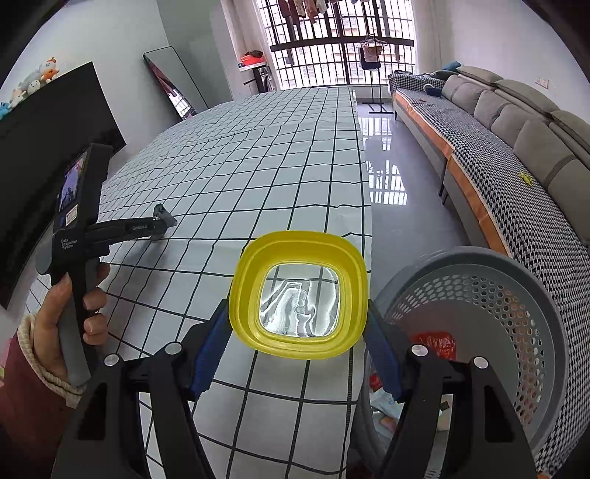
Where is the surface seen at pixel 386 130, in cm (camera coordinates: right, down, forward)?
(99.6, -134.5, 211.9)

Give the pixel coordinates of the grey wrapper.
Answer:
(164,214)

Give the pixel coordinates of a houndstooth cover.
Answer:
[498,155]

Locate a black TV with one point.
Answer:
[41, 155]

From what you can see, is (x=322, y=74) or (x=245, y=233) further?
(x=322, y=74)

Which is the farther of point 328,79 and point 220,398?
point 328,79

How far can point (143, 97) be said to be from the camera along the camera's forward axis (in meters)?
1.290

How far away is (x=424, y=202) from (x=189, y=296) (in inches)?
58.78

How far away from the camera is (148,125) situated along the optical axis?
4.704ft

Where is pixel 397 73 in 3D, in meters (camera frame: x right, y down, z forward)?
(1.147, -2.017, 1.783)

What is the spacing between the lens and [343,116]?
1.457ft

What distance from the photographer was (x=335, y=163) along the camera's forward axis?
0.303 m

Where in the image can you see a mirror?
[173, 85]

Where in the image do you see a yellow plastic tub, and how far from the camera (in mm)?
[299, 295], 178 mm

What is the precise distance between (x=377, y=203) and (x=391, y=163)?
56.7cm

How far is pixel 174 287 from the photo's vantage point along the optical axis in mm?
208

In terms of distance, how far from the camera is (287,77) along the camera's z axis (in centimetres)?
295.4

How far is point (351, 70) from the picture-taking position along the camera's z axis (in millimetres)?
2709

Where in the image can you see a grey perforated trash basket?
(490, 313)

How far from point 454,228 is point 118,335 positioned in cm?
148.0

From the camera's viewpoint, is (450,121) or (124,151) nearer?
(450,121)

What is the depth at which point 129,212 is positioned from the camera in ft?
1.141

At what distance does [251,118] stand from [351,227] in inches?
20.72
